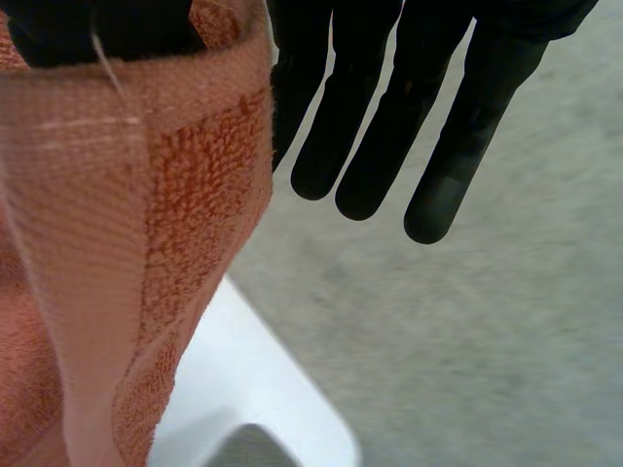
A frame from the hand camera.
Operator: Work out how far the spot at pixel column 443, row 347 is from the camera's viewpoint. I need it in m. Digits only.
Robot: 0.622
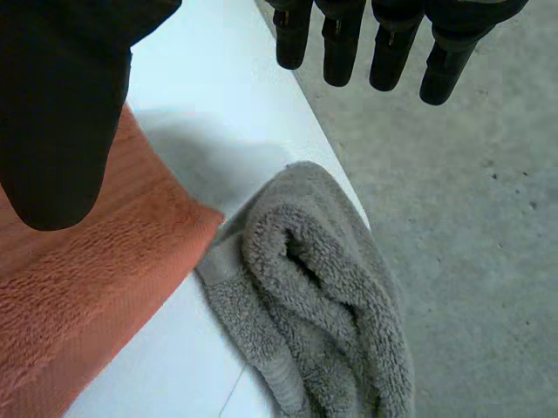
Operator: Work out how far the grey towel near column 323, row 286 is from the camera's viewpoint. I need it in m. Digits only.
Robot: 0.179
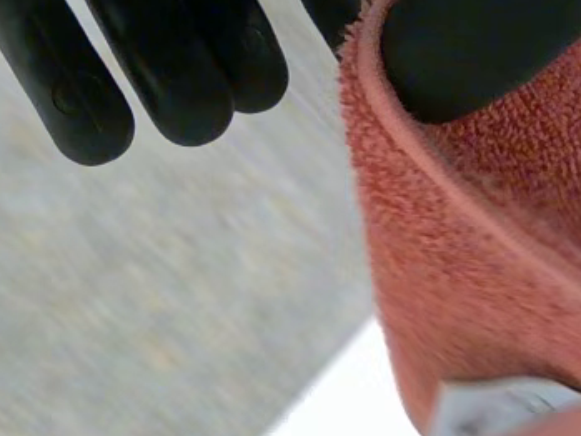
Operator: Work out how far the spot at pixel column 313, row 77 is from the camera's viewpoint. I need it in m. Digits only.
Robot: 0.697
